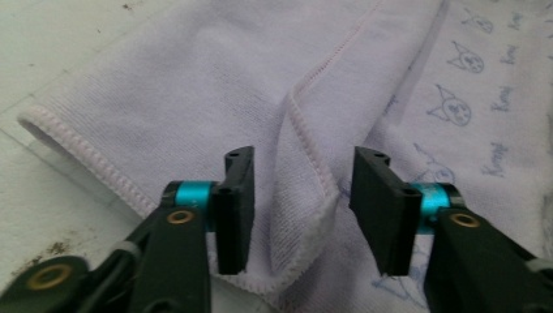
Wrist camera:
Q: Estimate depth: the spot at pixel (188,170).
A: 10.8 centimeters or so.
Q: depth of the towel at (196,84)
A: The camera is 14.1 centimeters from the towel at (196,84).
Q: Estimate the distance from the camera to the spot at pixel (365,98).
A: Estimated at 14.9 centimeters.
